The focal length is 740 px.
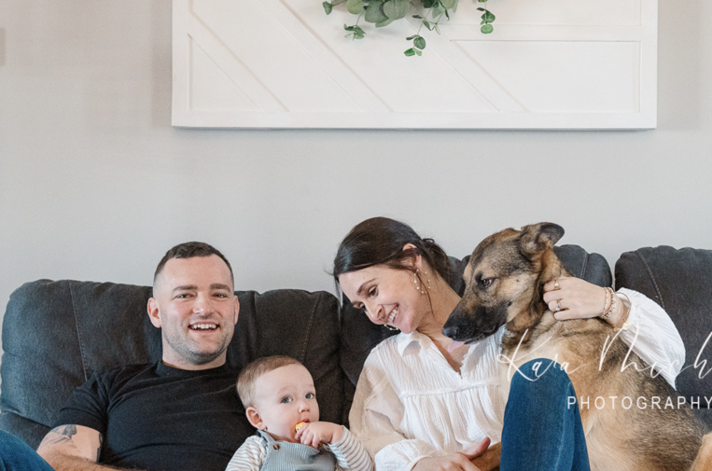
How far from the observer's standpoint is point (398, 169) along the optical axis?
7.71ft

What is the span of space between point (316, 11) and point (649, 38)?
102cm

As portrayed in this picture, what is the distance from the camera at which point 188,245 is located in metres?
1.94

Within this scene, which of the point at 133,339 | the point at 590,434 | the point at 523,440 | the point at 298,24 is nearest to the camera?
the point at 523,440

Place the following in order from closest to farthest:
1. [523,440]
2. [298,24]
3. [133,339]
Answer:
[523,440] < [133,339] < [298,24]

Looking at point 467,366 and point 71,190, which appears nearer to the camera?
point 467,366

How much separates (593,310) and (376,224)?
0.56 metres

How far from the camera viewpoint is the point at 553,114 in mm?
2303

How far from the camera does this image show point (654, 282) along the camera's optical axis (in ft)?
6.24

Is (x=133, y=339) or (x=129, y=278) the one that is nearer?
(x=133, y=339)

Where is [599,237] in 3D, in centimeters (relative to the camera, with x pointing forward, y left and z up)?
(234, -77, -1)

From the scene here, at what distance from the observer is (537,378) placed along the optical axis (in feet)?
4.49

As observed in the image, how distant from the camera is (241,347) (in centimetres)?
195

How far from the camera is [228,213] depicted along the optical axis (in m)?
2.36

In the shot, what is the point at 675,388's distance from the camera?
1740 millimetres

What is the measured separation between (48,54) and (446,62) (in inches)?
49.6

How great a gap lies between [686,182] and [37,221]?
6.75 ft

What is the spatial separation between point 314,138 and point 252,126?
20cm

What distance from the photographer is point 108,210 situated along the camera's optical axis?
7.72 ft

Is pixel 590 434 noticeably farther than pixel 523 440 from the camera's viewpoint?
Yes

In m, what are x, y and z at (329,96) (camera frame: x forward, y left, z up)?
(2.30, 0.08, 0.43)

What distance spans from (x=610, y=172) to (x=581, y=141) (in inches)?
5.3

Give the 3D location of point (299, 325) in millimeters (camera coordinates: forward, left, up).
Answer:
(1961, 152, -242)
